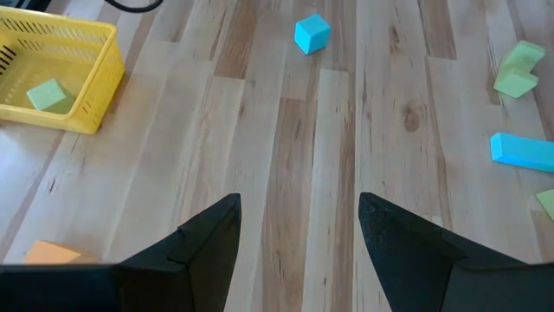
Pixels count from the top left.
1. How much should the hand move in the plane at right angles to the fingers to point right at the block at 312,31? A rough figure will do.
Right 3 cm, then up 8 cm.
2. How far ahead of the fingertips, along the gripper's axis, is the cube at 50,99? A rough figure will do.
19 cm.
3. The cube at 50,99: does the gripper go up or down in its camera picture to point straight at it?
Up.
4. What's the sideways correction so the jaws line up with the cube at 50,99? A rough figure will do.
Left 24 cm.
